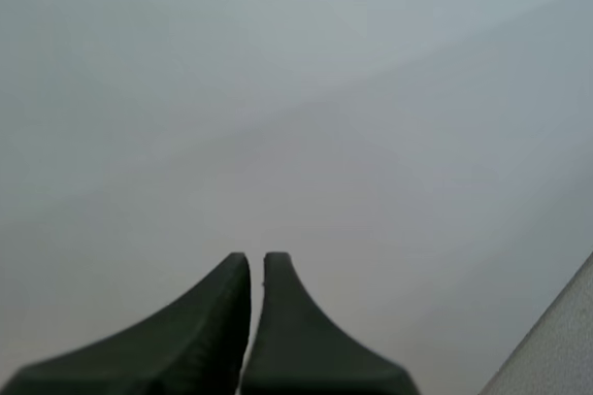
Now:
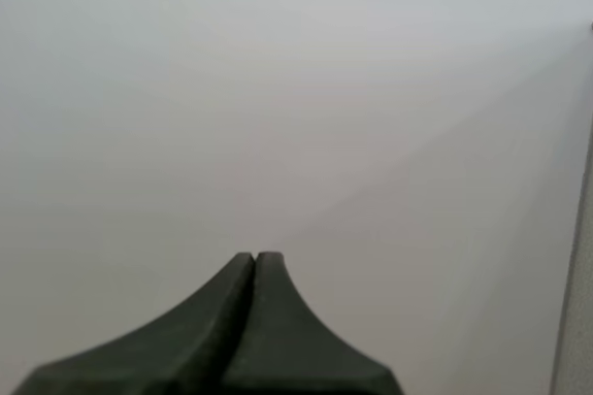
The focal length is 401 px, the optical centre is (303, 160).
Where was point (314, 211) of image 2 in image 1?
[279, 113]
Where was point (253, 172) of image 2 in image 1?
[178, 28]
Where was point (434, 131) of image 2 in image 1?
[514, 12]
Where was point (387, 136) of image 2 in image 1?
[433, 5]
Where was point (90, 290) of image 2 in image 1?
out of view
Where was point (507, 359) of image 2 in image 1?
[485, 320]
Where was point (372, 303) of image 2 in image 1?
[341, 249]
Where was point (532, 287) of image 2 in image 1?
[550, 253]
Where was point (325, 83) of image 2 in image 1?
out of view
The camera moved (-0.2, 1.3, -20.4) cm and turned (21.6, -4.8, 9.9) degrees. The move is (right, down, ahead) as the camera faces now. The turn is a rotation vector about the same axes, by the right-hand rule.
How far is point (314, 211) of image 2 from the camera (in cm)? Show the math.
Same point in image 1: (279, 113)
Lens distortion: small
Without the rotation = (279, 113) rotated by (-21.6, 4.8, -9.9) degrees = (318, 268)
Disparity in y = 268 − 211 = 57 px
Pixels from centre = 268 − 160 = 108 px
Depth = (focal length × move down − pixels from centre × move ahead) ÷ disparity = (401 × 1.3 − 108 × (-20.4)) ÷ 57 = (521.3 − (-2203.2)) ÷ 57 = 2724.5 ÷ 57 = 47.8 cm
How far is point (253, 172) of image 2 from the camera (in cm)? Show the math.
Same point in image 1: (178, 28)
Lens distortion: small
Without the rotation = (178, 28) rotated by (-21.6, 4.8, -9.9) degrees = (212, 203)
Disparity in x = 212 − 253 = -41 px
Pixels from centre = 212 − 303 = -91 px
Depth = (focal length × move right − pixels from centre × move ahead) ÷ disparity = (401 × (-0.2) − (-91) × (-20.4)) ÷ (-41) = (-80.2 − 1856.4) ÷ (-41) = -1936.6 ÷ (-41) = 47.2 cm
